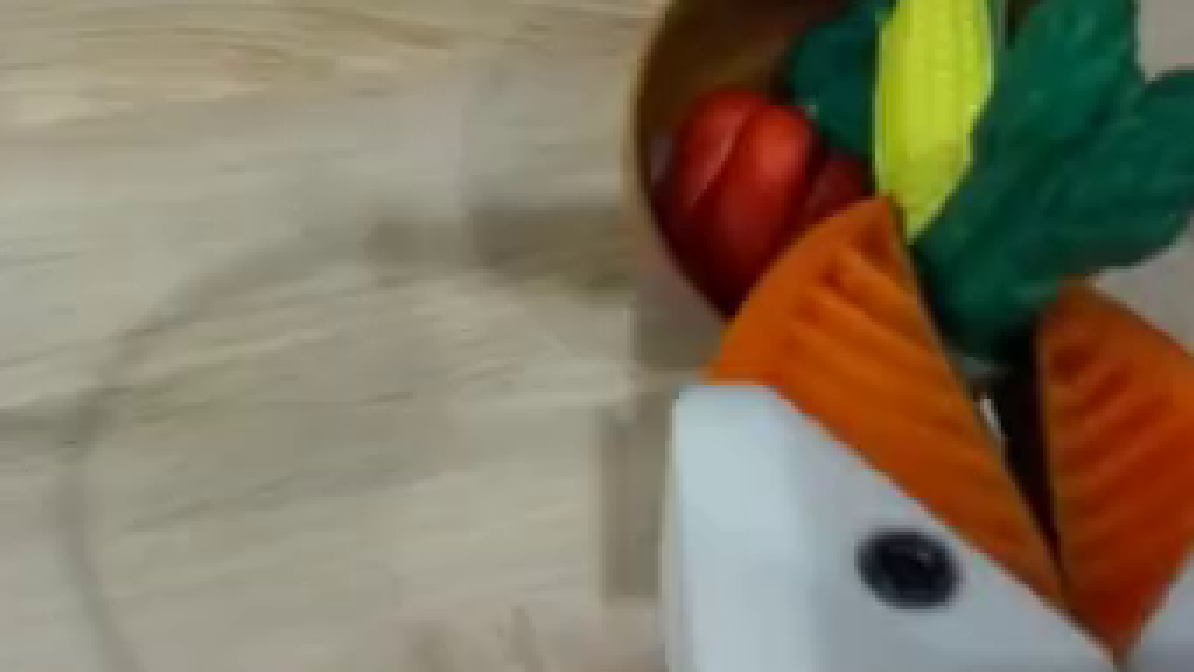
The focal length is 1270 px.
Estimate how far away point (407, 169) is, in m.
0.460
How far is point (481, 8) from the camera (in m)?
0.479
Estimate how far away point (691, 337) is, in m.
0.447
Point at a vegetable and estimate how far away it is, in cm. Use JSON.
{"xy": [758, 180], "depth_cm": 41.0}
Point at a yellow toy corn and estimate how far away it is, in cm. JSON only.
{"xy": [936, 40], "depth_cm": 38.6}
